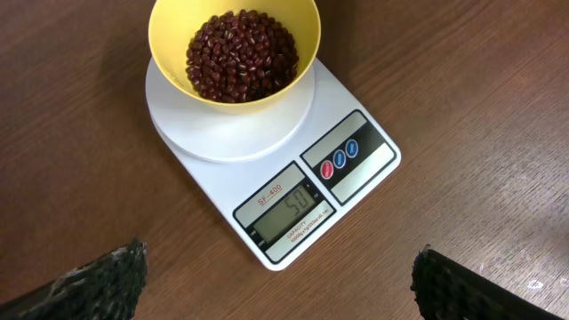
Lining the jaws up with the yellow bowl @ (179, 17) requires a translation of 81 millimeters left and 74 millimeters up.
From the fingertips, the distance to the white scale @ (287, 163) comes to 151 millimeters.
Moving straight along its axis, the tool tip reaches the level of the display after 124 millimeters.
The fingertips would come level with the yellow bowl after a forward move of 174 millimeters.
